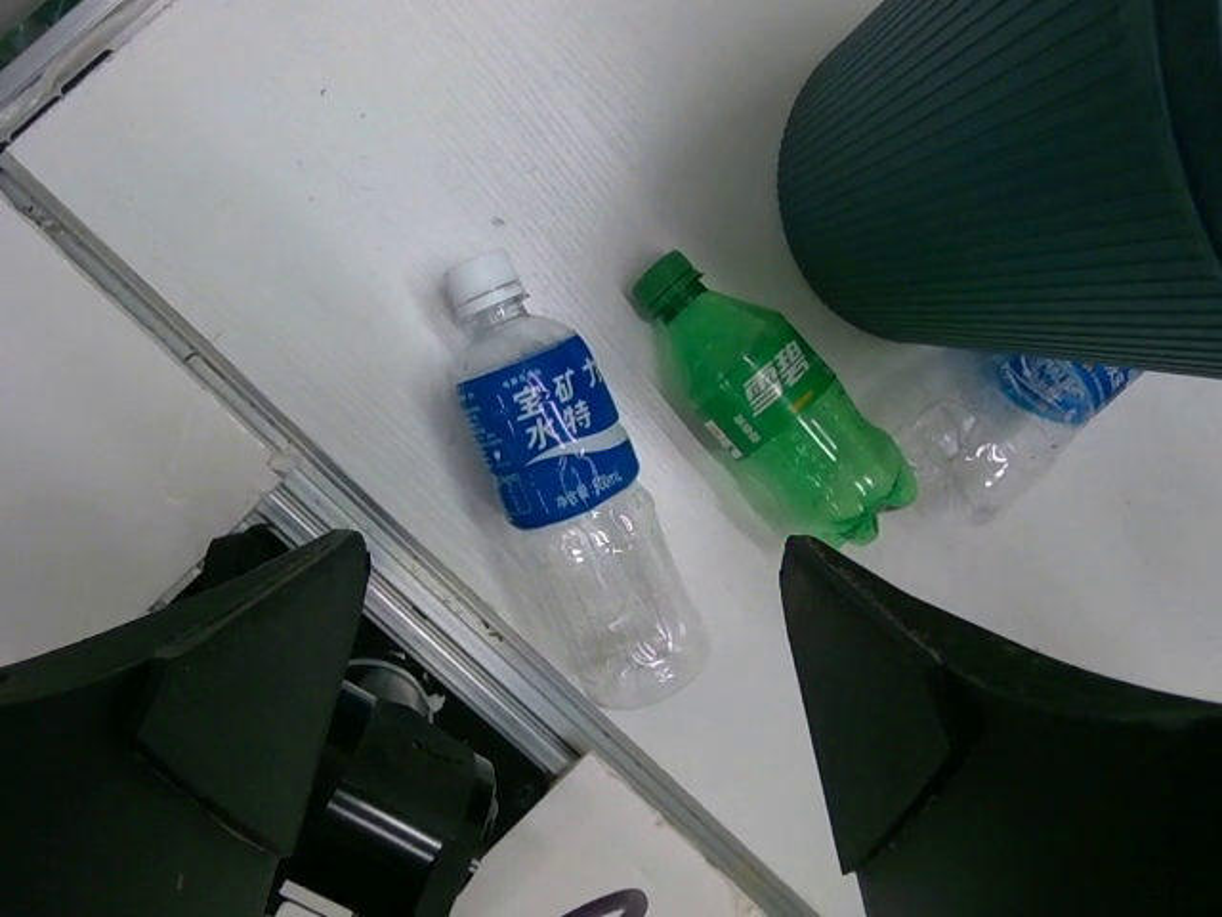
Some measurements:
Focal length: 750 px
Switching this landscape shot to portrait by rotating it 90 degrees to the right, is the blue-labelled bottle located at 554,440 above or below the green bottle located at 812,463?
Answer: Above
After rotating this photo by 360 degrees, is the green bottle located at 812,463 to the left or right of the blue-labelled bottle located at 554,440?
Answer: Right
